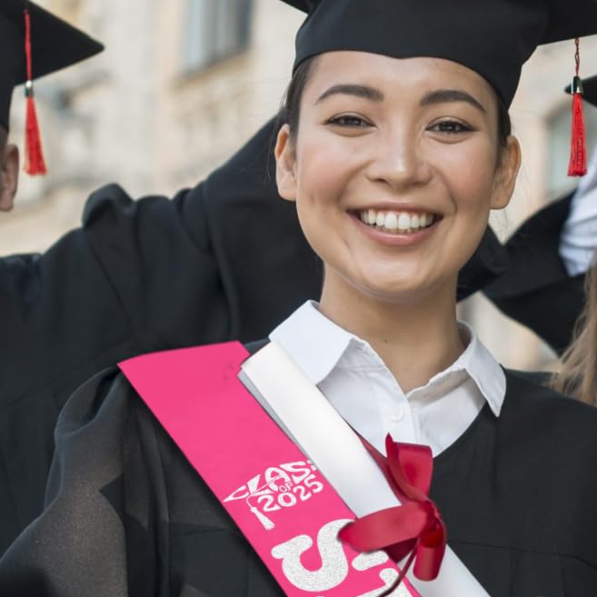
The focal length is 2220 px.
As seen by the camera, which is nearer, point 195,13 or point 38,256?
point 38,256

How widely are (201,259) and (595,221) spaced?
84cm

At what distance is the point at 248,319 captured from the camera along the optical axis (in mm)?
4653

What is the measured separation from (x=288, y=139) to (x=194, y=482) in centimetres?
57

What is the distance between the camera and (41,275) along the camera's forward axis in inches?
181

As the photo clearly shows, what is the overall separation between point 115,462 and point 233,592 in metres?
0.24

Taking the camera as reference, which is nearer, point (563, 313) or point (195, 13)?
point (563, 313)

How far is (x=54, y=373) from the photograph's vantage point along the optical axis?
438cm

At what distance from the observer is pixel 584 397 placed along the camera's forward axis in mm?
3984

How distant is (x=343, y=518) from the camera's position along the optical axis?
3056 millimetres

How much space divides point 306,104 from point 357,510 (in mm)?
589

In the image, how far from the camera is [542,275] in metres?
4.75

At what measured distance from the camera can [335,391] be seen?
10.5ft

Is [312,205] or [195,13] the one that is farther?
[195,13]

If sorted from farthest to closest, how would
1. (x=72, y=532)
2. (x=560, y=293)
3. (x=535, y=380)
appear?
(x=560, y=293), (x=535, y=380), (x=72, y=532)

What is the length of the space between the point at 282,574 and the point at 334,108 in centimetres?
66

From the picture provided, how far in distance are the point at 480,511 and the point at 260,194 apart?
68.6 inches

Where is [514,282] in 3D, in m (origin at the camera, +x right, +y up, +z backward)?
(0.46, 0.04, -4.77)

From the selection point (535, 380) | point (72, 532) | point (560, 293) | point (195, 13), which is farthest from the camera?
point (195, 13)

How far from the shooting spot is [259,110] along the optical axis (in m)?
19.4

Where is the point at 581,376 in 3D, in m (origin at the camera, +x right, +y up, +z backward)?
(0.52, -0.14, -4.06)

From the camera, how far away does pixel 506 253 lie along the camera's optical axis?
4.68 m

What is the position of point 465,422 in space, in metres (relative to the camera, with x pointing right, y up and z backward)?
(0.24, -0.18, -3.15)
